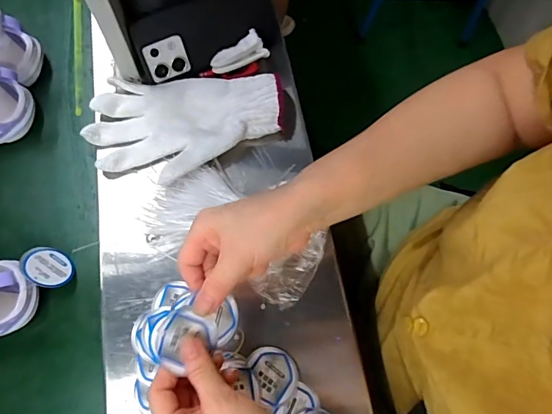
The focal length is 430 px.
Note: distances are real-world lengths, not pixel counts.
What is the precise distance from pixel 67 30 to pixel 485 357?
0.578 metres

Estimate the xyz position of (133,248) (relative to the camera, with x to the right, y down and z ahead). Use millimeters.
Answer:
(-149, 42, 432)

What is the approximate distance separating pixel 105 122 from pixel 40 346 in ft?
0.801

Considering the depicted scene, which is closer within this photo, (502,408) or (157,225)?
(502,408)

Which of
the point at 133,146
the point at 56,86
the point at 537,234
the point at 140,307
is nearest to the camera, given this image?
the point at 537,234

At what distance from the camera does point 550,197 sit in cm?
26.9

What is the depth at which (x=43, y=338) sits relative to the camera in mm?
421

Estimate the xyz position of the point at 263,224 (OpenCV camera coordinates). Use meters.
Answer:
(-0.011, 0.013, 0.323)

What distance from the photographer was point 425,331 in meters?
0.345

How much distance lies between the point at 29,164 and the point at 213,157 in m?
0.234

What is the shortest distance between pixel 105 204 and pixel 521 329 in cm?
38.1

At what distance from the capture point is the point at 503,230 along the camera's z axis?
288mm

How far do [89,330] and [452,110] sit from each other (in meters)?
0.396

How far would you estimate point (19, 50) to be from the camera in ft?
1.563

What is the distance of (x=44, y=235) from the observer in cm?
45.5

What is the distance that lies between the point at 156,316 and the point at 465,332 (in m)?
0.261

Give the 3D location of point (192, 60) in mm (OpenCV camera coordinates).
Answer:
(-99, -171, 484)

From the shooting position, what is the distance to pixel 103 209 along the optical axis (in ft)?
1.473

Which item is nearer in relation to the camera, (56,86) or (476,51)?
(56,86)

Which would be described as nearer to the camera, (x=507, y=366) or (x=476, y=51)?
(x=507, y=366)

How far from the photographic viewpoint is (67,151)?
0.496 m

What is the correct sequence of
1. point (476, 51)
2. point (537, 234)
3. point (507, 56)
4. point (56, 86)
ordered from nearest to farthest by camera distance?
point (537, 234)
point (507, 56)
point (56, 86)
point (476, 51)

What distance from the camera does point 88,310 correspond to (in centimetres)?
43.2
